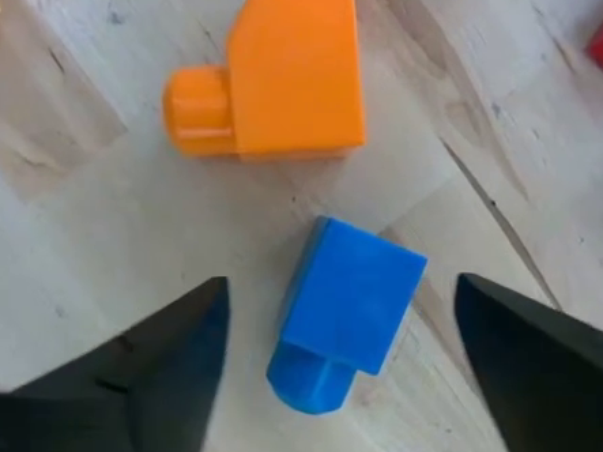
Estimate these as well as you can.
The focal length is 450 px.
<question>For a vector drawn from the small blue plastic brick at x=360, y=272 to the chunky orange plastic brick at x=268, y=106 in image coordinates, does its horizontal component point right or left?</question>
<answer>Left</answer>
<question>If a tool sweeps the small blue plastic brick at x=360, y=272 leftward in the camera image, does the small blue plastic brick at x=360, y=272 get closer to the chunky orange plastic brick at x=268, y=106?</question>
<answer>Yes</answer>
<question>In pixel coordinates where y counts downward from the top row, which of the chunky orange plastic brick at x=268, y=106 or the small blue plastic brick at x=360, y=272 has the smaller y value?</question>
<answer>The chunky orange plastic brick</answer>
<question>If y counts upward from the bottom of the image, does min(y of the chunky orange plastic brick at x=268, y=106, y of the small blue plastic brick at x=360, y=272) equal the y of the chunky orange plastic brick at x=268, y=106?</question>
<answer>No</answer>
